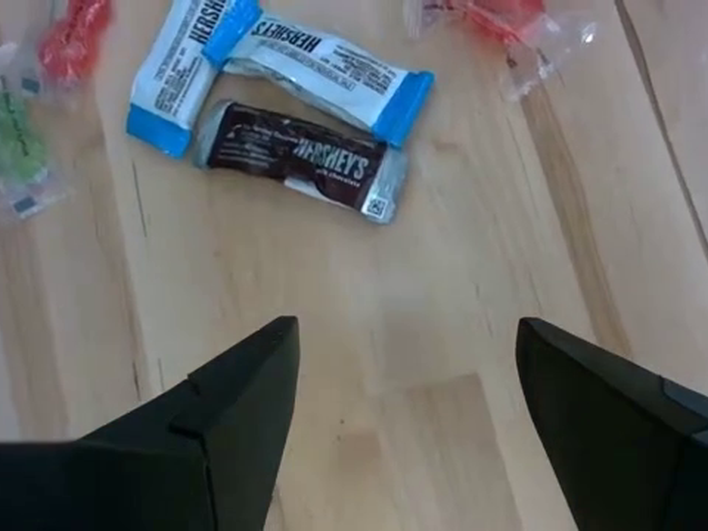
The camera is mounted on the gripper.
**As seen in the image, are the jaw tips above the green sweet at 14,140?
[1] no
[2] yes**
[1]

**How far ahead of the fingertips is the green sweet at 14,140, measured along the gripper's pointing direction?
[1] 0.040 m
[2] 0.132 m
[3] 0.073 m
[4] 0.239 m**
[2]

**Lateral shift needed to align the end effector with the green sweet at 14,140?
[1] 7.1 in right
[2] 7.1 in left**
[2]

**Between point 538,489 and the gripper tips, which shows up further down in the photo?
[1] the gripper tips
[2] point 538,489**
[2]

